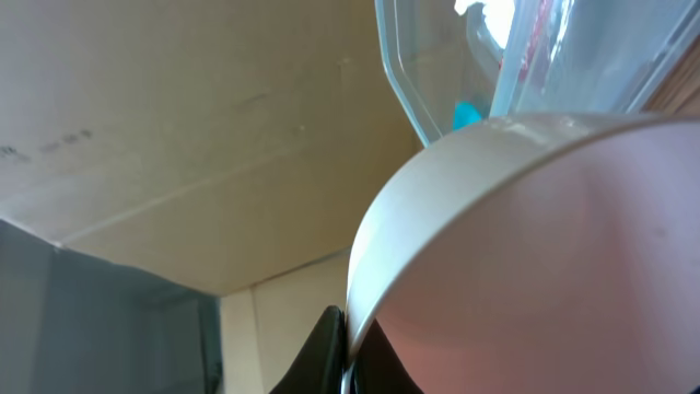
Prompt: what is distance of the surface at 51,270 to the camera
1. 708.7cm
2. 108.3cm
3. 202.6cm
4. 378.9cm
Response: 3. 202.6cm

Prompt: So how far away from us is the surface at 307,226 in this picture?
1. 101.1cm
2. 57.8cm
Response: 1. 101.1cm

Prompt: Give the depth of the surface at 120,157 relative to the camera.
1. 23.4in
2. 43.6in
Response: 1. 23.4in

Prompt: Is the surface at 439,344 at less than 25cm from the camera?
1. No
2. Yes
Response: 2. Yes

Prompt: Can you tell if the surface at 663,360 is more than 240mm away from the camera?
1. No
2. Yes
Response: 1. No

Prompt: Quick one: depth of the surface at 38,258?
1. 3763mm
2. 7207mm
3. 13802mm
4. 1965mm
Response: 4. 1965mm

